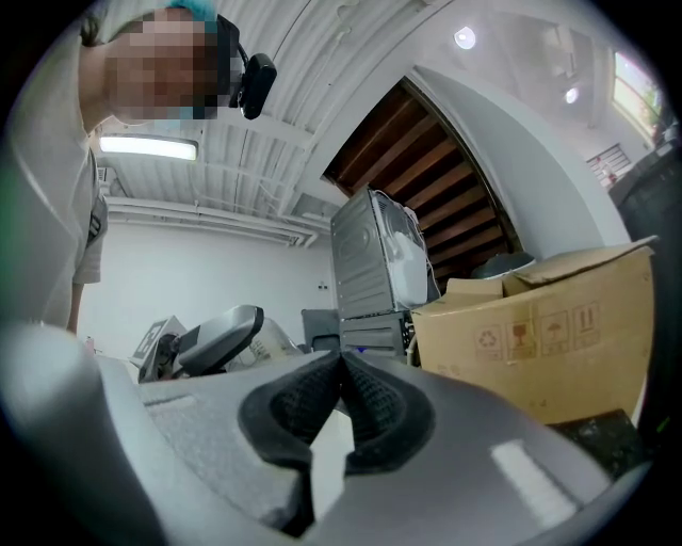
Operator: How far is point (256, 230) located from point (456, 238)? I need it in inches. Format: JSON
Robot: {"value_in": 111.1}
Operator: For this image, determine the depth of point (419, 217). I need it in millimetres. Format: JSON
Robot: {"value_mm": 1831}
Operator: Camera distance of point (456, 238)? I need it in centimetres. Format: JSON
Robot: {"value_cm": 173.8}
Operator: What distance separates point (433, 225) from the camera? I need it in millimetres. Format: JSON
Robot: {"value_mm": 1757}
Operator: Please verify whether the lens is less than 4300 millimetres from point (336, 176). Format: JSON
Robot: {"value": true}
